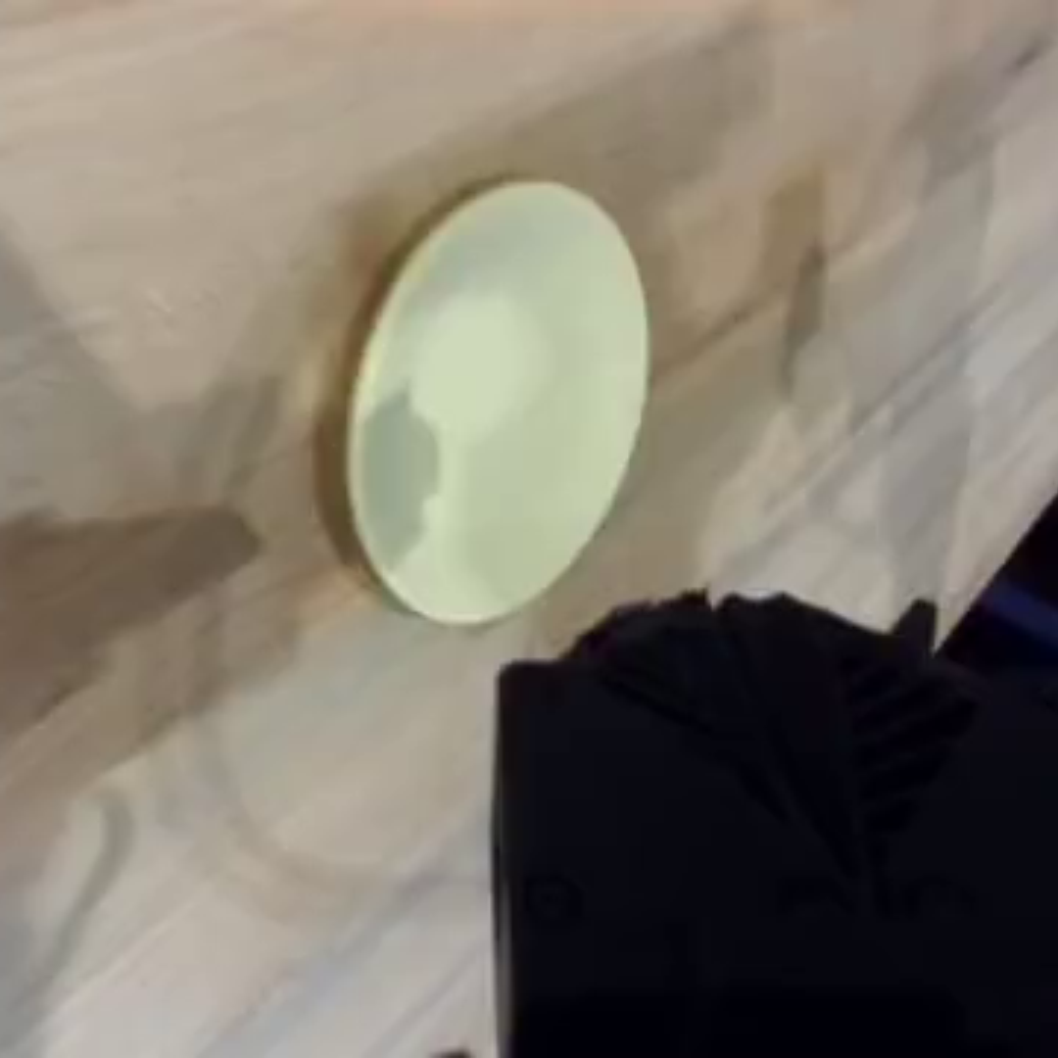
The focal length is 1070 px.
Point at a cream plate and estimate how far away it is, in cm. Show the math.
Location: (498, 395)
Edge pixels: (439, 617), (557, 186)
Size in pixels = √((557 − 439)² + (617 − 186)²) = 447 px
Physical size ≈ 11.2 cm
Distance from the camera = focal length × physical size / size in pixels = 1070 × 11.2 / 447 = 26.8 cm
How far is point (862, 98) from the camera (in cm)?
38.9
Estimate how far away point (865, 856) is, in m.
0.133
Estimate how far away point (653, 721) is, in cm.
15.8
